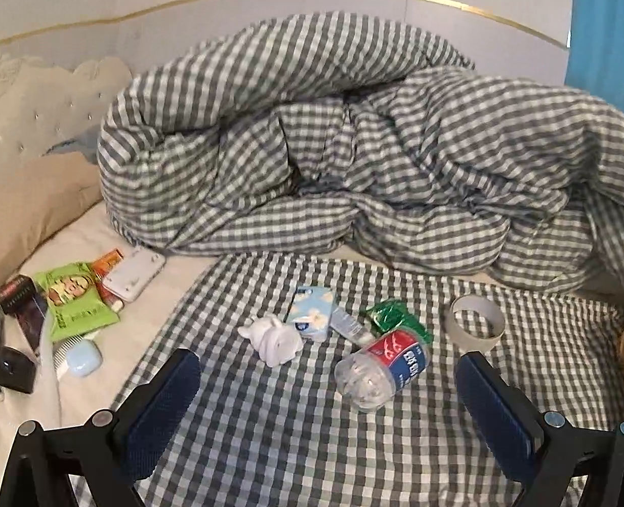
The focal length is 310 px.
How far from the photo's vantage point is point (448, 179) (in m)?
0.394

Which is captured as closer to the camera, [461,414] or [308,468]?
[308,468]

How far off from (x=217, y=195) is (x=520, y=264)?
1.601ft

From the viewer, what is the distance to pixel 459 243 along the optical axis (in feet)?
1.429

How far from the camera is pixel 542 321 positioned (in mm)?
373

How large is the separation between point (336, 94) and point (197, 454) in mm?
505

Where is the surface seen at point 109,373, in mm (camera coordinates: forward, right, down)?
(301, -249, 142)

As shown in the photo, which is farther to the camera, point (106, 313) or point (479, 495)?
point (106, 313)

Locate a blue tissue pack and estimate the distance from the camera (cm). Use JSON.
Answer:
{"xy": [313, 313], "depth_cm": 37.7}

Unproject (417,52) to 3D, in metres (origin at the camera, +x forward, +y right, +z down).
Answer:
(0.401, 0.163, -0.322)

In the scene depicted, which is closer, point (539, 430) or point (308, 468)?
point (539, 430)

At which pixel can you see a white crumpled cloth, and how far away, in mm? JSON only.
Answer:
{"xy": [275, 341], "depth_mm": 324}

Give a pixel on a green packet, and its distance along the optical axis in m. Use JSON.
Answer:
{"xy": [392, 317], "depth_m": 0.374}

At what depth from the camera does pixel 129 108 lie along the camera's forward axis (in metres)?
0.299

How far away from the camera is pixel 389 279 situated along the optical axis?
1.496 feet

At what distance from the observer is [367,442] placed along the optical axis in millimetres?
258

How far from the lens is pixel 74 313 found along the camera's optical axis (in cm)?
31.4

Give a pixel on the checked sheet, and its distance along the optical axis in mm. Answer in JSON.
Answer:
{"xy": [289, 464], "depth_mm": 241}

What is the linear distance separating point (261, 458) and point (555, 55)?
156.2cm

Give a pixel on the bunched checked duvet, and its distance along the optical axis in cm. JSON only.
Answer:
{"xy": [365, 145], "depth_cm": 43.0}

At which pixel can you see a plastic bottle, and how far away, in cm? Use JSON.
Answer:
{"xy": [382, 368], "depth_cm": 27.3}

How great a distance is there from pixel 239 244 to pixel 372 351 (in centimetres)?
26.5

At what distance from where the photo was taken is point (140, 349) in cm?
33.8
